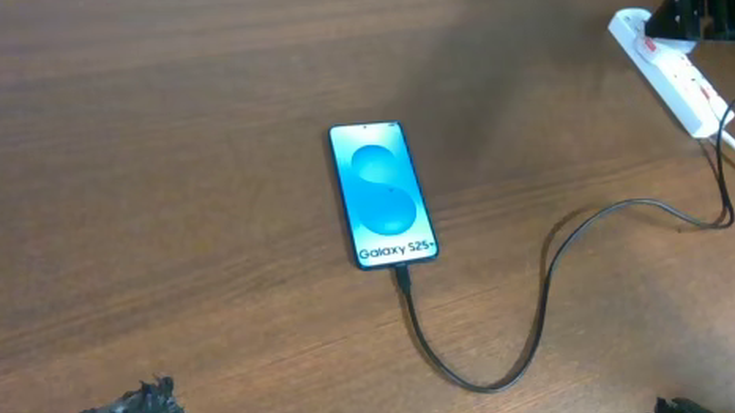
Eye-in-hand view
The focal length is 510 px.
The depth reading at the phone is 46.3 centimeters.
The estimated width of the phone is 7.3 centimeters.
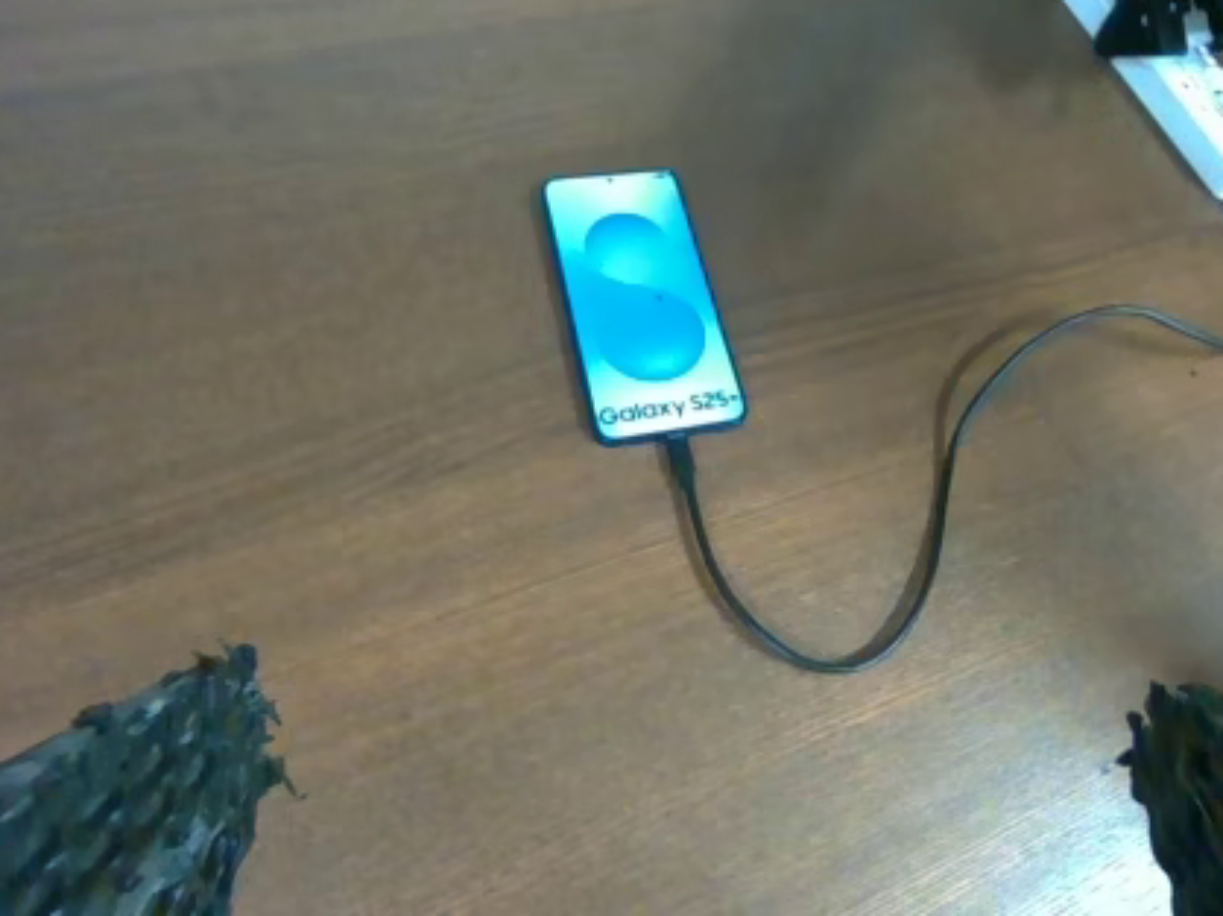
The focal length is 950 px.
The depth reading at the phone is 46.3 centimeters.
